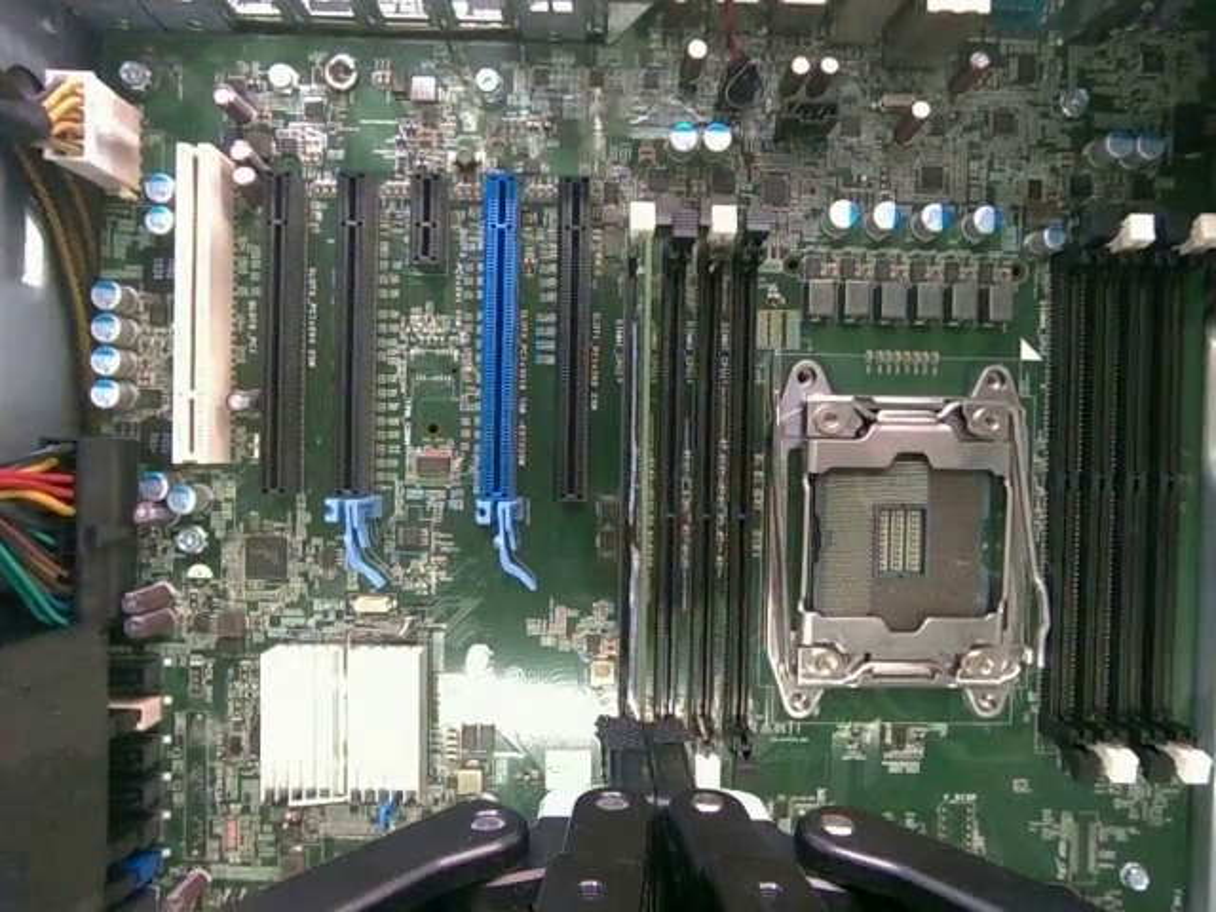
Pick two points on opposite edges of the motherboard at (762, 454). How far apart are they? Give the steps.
Actual size ≈ 30.5 cm
Endpoints: (144, 452), (1199, 456)
Size in the image = sqrt((1199 - 144)^2 + (456 - 452)^2) = 1055 px
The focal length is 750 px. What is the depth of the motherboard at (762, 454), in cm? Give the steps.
Distance = focal length * actual size / size in the image = 750 * 30.5 / 1055 = 21.7 cm
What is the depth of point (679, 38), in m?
0.215
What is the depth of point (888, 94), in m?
0.215
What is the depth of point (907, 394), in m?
0.218
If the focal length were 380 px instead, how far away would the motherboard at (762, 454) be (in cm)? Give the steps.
Distance = focal length * actual size / size in the image = 380 * 30.5 / 1055 = 11.0 cm
